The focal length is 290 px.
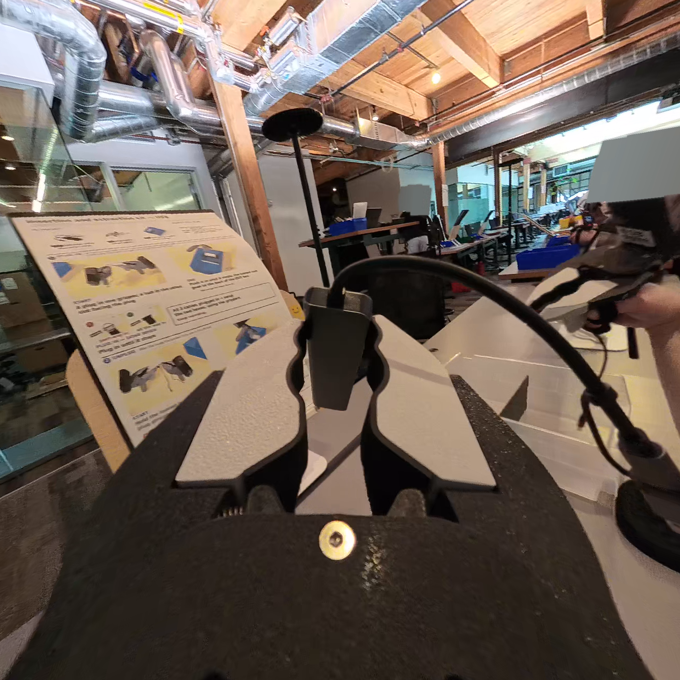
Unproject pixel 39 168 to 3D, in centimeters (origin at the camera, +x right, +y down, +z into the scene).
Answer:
(-292.6, -166.5, 277.5)

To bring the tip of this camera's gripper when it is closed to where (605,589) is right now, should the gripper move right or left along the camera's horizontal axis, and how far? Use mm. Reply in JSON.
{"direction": "right", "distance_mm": 45}

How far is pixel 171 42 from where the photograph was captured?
2.680m

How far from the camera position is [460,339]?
1105 mm

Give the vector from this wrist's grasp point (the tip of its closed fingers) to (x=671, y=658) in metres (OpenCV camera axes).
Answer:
(0.291, 0.287, 0.106)

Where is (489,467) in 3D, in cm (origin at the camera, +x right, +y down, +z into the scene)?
(3.4, 2.9, 6.6)

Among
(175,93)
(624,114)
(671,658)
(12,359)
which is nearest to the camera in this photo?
(671,658)

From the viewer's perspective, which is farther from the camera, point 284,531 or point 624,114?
point 624,114

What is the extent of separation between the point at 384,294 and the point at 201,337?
1.524 metres

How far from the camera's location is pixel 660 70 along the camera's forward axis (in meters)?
3.979

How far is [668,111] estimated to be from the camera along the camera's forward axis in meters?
4.569

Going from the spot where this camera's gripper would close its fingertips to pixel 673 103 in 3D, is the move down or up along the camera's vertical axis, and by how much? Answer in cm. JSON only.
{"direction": "up", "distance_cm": 370.3}

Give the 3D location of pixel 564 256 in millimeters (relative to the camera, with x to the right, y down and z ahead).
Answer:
(1316, -487, 1674)

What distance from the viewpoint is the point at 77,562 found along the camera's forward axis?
4.9 centimetres

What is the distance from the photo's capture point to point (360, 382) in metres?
0.853

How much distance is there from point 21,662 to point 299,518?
0.041 meters

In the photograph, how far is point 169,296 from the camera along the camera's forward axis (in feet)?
1.325

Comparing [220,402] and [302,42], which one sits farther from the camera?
[302,42]

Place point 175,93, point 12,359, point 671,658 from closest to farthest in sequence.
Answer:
point 671,658
point 175,93
point 12,359

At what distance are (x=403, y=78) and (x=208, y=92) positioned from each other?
3.278 m

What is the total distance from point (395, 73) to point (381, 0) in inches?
123.17

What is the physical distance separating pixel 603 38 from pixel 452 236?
2.966 metres

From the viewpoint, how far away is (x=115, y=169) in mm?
3105

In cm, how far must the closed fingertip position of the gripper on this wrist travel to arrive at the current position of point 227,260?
41.0

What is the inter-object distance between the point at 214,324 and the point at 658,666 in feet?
1.920

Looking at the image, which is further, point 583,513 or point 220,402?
point 583,513

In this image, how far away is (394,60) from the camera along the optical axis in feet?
13.416
